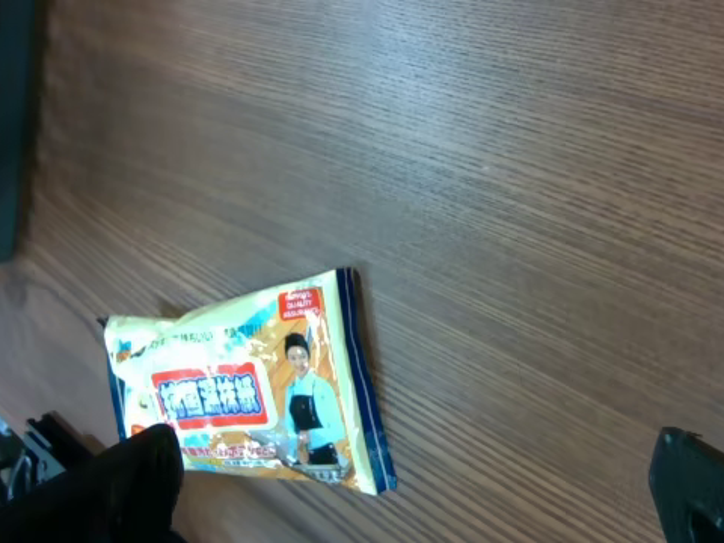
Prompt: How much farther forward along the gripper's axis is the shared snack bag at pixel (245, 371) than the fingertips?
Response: roughly 18.1 cm

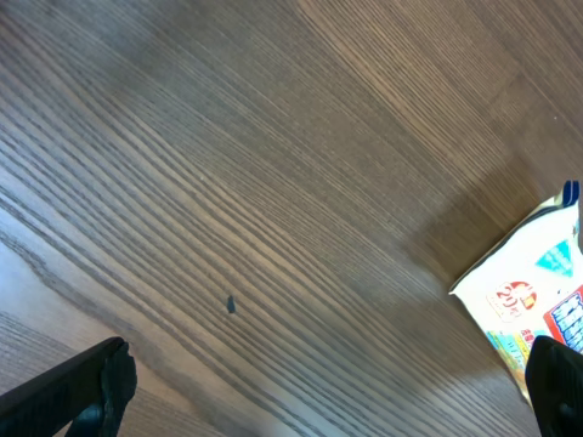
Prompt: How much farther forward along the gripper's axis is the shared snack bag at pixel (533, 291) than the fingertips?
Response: roughly 20.3 cm

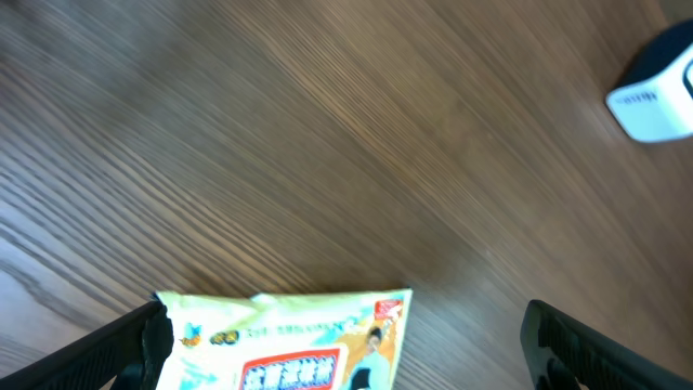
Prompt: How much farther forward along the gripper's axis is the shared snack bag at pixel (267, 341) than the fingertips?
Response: roughly 12.4 cm

